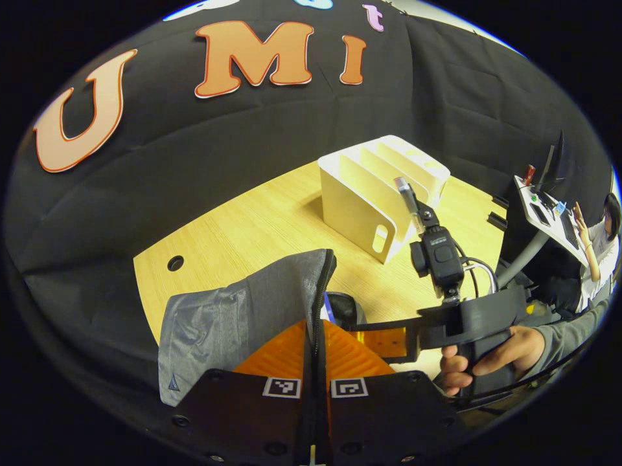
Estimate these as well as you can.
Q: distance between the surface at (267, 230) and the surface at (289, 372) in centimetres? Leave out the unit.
55.8
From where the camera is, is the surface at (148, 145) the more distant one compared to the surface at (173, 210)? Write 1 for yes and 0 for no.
0
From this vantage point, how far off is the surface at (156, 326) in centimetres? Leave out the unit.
38.1
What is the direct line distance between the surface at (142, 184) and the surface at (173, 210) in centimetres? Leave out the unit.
16.8
